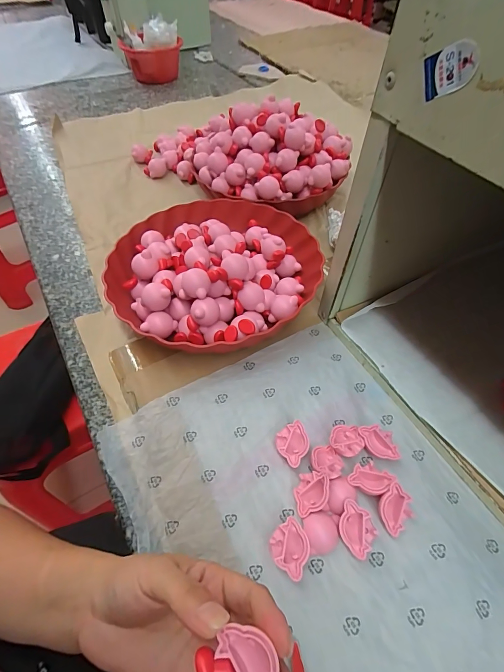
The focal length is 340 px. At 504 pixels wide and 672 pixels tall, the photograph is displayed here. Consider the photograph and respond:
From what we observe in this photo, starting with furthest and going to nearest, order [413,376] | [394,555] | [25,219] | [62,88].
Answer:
1. [62,88]
2. [25,219]
3. [413,376]
4. [394,555]

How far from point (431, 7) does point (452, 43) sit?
2.2cm

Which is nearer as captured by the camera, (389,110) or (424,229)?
(389,110)

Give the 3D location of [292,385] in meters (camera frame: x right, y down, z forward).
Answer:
(0.040, 0.049, 0.334)

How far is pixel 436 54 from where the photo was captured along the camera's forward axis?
177mm

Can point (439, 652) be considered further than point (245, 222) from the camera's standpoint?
No

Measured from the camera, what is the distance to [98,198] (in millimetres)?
551

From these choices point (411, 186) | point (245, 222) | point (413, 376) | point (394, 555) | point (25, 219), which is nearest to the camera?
point (394, 555)

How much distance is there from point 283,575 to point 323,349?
0.206m

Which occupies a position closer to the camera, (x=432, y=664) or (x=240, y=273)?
(x=432, y=664)

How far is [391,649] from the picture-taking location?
22.1 centimetres

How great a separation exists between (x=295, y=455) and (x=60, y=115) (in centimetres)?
90.4

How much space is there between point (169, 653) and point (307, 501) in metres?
0.129

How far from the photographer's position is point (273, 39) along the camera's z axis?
1.158 meters

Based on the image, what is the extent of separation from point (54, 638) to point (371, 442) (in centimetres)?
26.1

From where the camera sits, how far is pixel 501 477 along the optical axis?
27.7 centimetres

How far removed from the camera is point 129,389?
1.099 ft

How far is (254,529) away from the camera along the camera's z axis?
0.262 meters

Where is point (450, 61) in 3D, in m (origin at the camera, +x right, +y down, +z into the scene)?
(0.101, -0.140, 0.172)

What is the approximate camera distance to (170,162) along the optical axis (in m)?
0.598

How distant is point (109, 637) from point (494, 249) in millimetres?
545

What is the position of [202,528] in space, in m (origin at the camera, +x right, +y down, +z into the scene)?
(-0.039, 0.150, 0.263)

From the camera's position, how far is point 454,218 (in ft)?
1.175
